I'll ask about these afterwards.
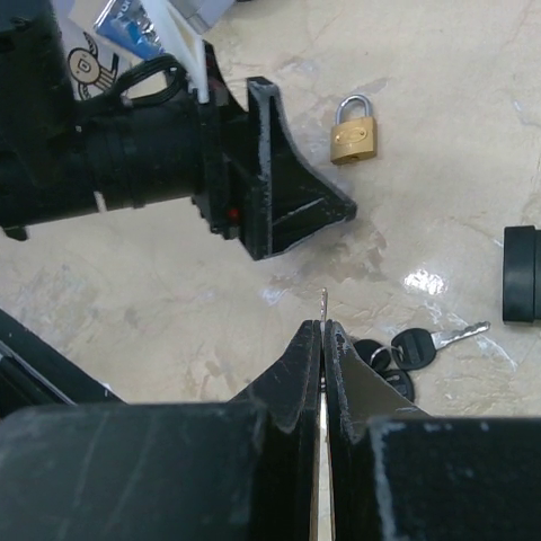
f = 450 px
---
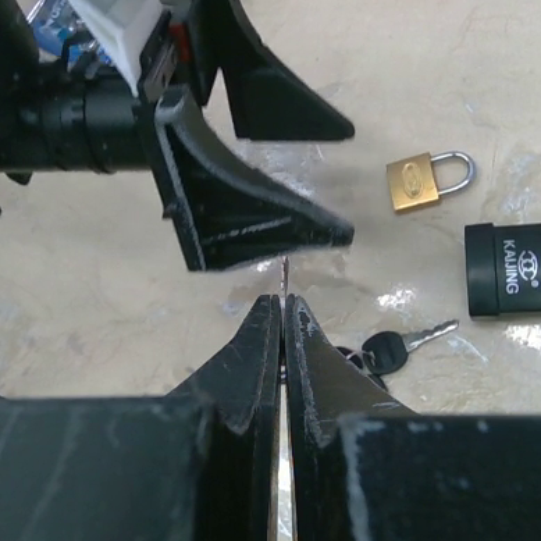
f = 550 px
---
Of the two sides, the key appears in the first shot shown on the right.
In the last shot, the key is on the right.
